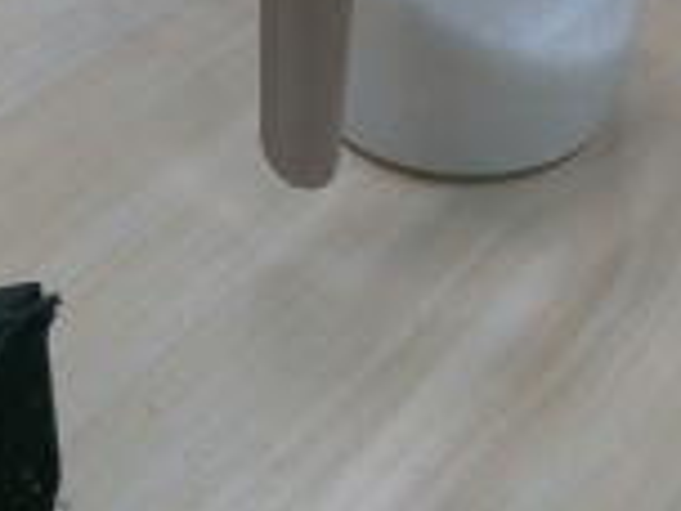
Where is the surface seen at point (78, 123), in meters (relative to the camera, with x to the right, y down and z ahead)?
(-0.062, -0.031, 0.231)

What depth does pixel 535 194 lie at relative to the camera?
0.219 m

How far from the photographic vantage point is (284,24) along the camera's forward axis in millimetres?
164

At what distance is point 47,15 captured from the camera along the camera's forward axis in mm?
260

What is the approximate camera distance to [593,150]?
22.9cm

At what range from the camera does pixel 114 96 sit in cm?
23.8

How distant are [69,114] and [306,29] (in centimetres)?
9.3

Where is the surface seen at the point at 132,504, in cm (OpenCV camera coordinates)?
(-3.6, 4.3, 16.7)

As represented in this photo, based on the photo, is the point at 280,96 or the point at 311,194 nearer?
the point at 280,96

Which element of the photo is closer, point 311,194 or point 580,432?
point 580,432

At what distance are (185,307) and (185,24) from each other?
96mm

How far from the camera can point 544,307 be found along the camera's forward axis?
0.648ft

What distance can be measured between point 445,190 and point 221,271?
0.178ft

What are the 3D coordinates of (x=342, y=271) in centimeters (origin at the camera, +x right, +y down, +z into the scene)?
(0.0, 0.3, 20.3)

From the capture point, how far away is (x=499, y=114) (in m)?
0.207

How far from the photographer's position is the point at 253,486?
6.67 inches

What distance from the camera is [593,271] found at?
0.671 ft

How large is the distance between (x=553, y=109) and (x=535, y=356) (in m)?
0.056

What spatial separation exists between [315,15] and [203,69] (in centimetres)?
9.1

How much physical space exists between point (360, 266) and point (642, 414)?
63mm
